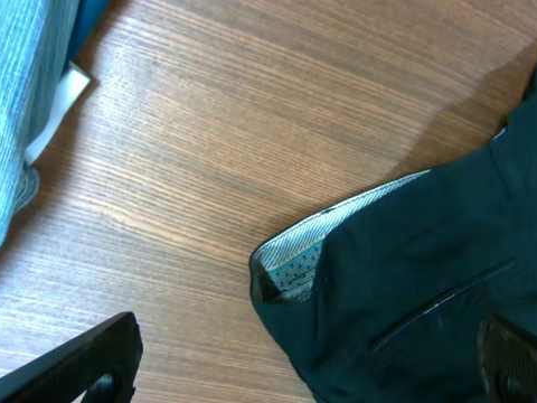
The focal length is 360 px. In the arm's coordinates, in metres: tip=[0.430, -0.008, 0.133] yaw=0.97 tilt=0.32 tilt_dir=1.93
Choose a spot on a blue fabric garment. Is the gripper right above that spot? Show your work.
Blue fabric garment: pixel (11, 34)
Where the gripper would land: (269, 212)
Error right in the image ~ -0.116 m
Error up in the image ~ 0.093 m
Image right, in the arm's axes = (cos(yaw), sin(yaw)) = (cos(0.97), sin(0.97)) = (0.565, 0.825)
Image up, in the arm's axes = (-sin(yaw), cos(yaw)) = (-0.825, 0.565)
Move = error right * image right + error up * image up = -0.116 * (0.565, 0.825) + 0.093 * (-0.825, 0.565) = (-0.142, -0.043) m
New position = tip + move = (0.430, -0.008) + (-0.142, -0.043) = (0.288, -0.051) m
Distance to move = sqrt((-0.142)**2 + (-0.043)**2) = 0.148 m
Lined up (within 0.02 m)? 0.148 >= 0.02, so no
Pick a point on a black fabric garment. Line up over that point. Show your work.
Black fabric garment: pixel (520, 235)
Where the gripper would land: (269, 212)
Error right in the image ~ 0.187 m
Error up in the image ~ -0.023 m
Image right, in the arm's axes = (cos(yaw), sin(yaw)) = (cos(0.97), sin(0.97)) = (0.565, 0.825)
Image up, in the arm's axes = (-sin(yaw), cos(yaw)) = (-0.825, 0.565)
Move = error right * image right + error up * image up = 0.187 * (0.565, 0.825) + (-0.023) * (-0.825, 0.565) = (0.125, 0.141) m
New position = tip + move = (0.430, -0.008) + (0.125, 0.141) = (0.555, 0.133) m
Distance to move = sqrt(0.125**2 + 0.141**2) = 0.188 m
Already lined up (within 0.02 m)? 0.188 >= 0.02, so no
